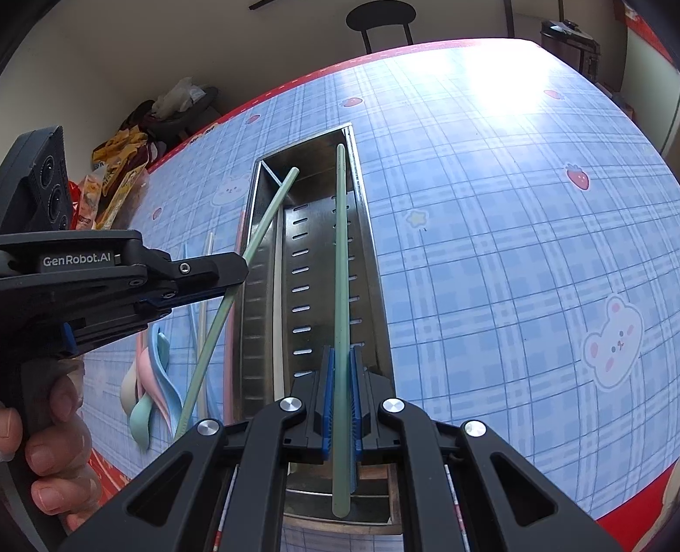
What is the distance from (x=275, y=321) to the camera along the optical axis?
7.50 inches

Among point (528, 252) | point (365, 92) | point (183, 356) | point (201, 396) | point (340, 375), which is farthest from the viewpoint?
point (365, 92)

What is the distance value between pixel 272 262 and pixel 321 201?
7.0 cm

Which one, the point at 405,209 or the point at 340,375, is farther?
the point at 405,209

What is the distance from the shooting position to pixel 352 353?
0.369ft

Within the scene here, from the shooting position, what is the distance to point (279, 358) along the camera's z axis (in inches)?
7.07

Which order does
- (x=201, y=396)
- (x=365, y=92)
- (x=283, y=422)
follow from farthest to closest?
(x=365, y=92) → (x=201, y=396) → (x=283, y=422)

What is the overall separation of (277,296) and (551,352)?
0.197m

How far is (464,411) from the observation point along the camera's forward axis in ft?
0.423

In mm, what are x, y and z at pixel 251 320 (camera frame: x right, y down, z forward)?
(-59, 29, 170)

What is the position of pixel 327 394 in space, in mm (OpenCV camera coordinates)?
(-4, 40, 85)

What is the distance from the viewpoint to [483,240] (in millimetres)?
166

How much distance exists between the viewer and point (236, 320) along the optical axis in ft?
0.533

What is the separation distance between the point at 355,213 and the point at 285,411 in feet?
0.455

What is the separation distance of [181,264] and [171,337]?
0.596ft

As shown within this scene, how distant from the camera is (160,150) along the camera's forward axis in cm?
72.7

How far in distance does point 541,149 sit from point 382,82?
0.746 feet

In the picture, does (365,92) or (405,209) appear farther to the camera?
(365,92)

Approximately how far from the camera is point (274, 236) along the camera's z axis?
0.221m

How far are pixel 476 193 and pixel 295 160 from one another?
16.0cm

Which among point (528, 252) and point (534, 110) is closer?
point (528, 252)

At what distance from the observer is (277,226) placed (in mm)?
228

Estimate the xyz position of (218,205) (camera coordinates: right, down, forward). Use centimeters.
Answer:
(-14.8, -8.7, 29.4)
